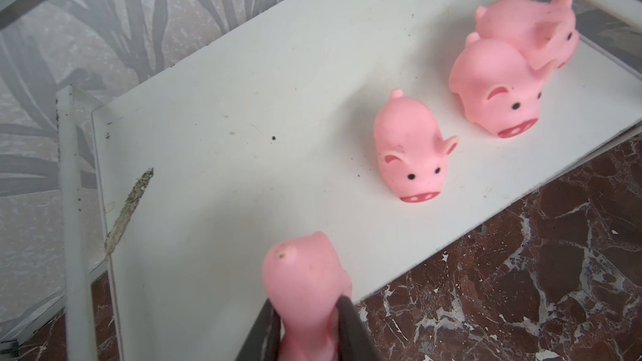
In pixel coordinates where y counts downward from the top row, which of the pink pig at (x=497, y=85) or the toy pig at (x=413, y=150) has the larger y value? the toy pig
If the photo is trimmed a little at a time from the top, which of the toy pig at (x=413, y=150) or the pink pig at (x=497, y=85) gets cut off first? the pink pig
